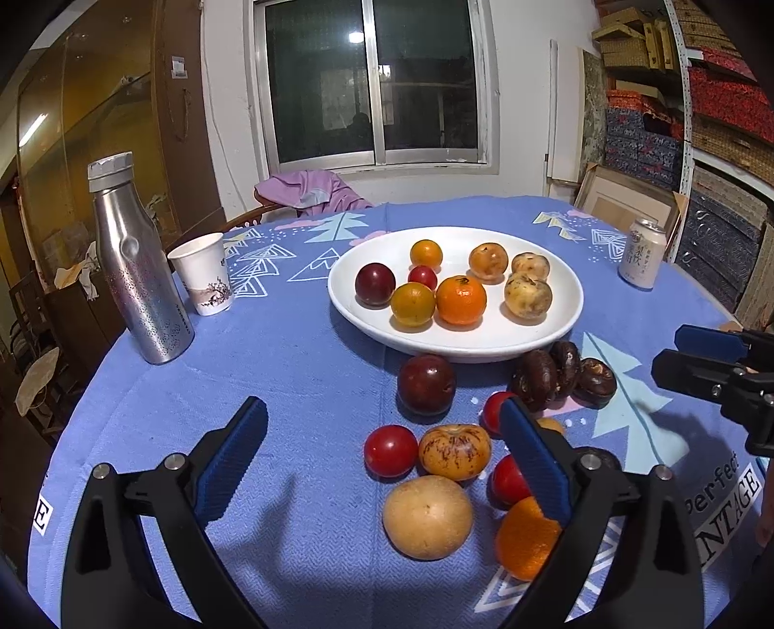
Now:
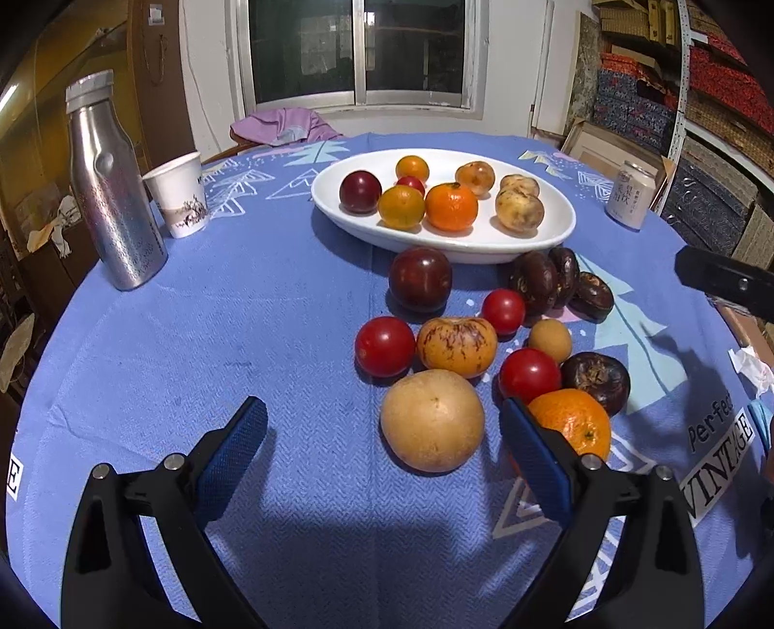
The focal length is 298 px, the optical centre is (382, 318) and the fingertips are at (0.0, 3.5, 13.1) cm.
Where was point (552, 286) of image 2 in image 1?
[550, 387]
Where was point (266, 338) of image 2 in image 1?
[285, 432]
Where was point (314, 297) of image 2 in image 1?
[329, 394]
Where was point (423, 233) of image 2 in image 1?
[433, 328]
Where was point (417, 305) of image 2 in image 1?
[422, 410]
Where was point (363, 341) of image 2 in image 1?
[371, 448]
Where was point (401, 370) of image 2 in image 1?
[404, 471]
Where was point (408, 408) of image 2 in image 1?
[404, 513]
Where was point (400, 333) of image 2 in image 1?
[404, 441]
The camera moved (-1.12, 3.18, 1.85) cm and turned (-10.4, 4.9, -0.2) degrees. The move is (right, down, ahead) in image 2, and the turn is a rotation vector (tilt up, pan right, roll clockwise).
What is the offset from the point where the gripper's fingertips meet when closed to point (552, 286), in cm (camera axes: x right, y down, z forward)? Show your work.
In image 1: (550, 387)
Lens distortion: too large to triangulate
Depth: about 15.7 cm
Right of the camera: about 10.2 cm
Down from the camera: about -1.9 cm
From the fingertips = (right, down, depth) - fingertips = (10.2, -1.9, 15.7) - (0.0, 3.5, 13.1) = (10.2, -5.4, 2.6) cm
If I closed now, would that point be between the fingertips? no
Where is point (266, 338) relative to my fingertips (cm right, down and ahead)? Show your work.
In image 1: (285, 432)
Lens distortion: too large to triangulate
Depth: about 17.2 cm
Right of the camera: about -7.1 cm
Down from the camera: about 1.2 cm
From the fingertips = (right, down, depth) - fingertips = (-7.1, 1.2, 17.2) - (0.0, 3.5, 13.1) = (-7.1, -2.3, 4.1) cm
If I closed now, would that point be between the fingertips? no
